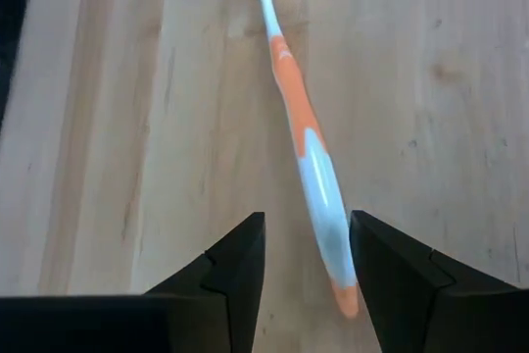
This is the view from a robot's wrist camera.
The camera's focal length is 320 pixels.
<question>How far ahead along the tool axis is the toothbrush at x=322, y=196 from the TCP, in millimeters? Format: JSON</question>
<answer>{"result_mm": 13}</answer>
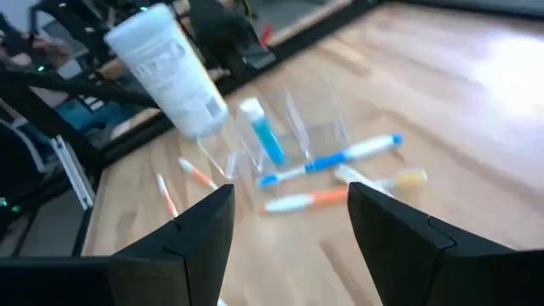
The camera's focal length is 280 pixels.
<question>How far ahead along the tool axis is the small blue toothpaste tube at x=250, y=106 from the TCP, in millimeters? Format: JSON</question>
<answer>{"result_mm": 240}</answer>
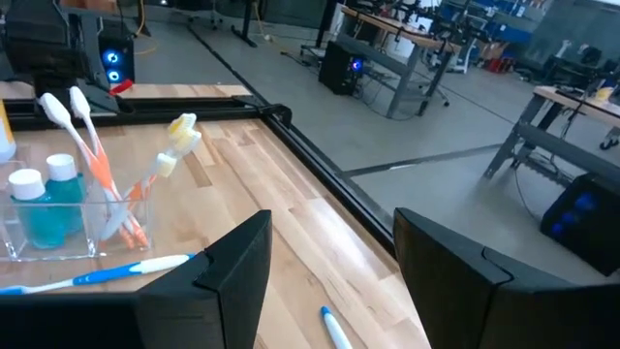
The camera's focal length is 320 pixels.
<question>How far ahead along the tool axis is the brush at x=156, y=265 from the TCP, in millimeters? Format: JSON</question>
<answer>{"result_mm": 192}</answer>
